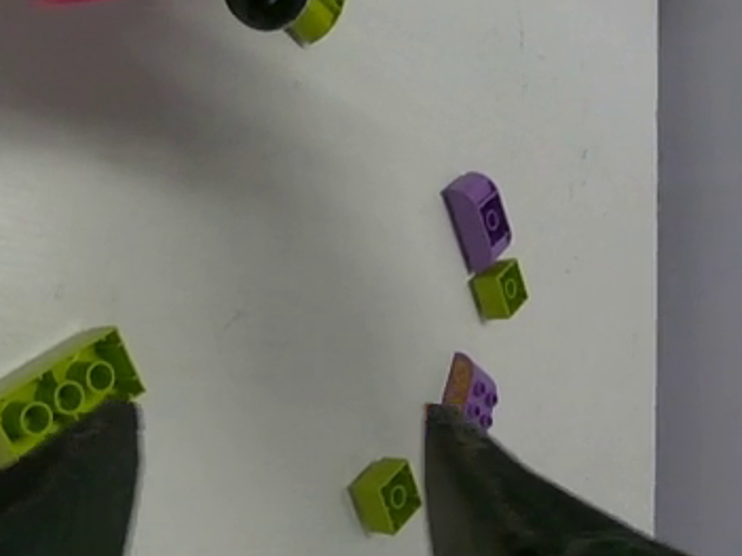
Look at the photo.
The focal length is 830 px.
Is a rightward sweep from the image centre the one that risks meeting the curved green lego located at (24, 409)?
No.
If you swept your gaze across the photo from one side edge to the other, which edge, right or left, should you start from to reach the small lime square brick located at (499, 288) as early as possible?
Right.
If the curved green lego located at (24, 409) were moved to exactly where the small lime square brick located at (499, 288) is, would it look smaller in the photo?
Yes.
When rendering a z-buffer whose values increase with distance from the camera, which has the larger value, the small lime square brick located at (499, 288) or the curved green lego located at (24, 409)?
The small lime square brick.
Looking from the camera, should the label 'the small lime square brick located at (499, 288) is on the left of the curved green lego located at (24, 409)' be rejected?
Yes.
